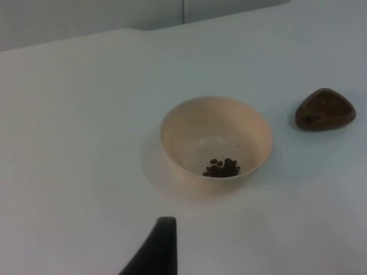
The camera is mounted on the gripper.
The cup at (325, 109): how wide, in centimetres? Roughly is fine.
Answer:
About 9 centimetres.
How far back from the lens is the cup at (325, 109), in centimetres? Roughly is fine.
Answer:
The camera is 56 centimetres from the cup at (325, 109).
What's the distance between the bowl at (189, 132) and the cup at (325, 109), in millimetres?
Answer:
It comes to 226 millimetres.
